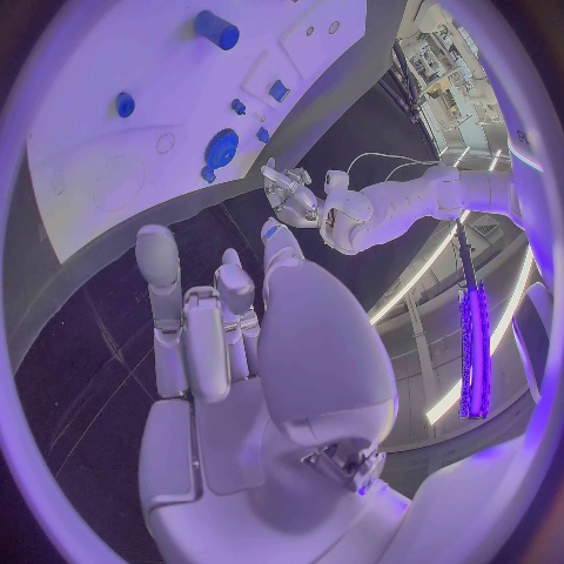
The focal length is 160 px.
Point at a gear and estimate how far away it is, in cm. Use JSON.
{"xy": [221, 148], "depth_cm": 19.5}
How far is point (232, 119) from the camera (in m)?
0.178
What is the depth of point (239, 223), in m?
0.972
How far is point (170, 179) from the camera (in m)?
0.176
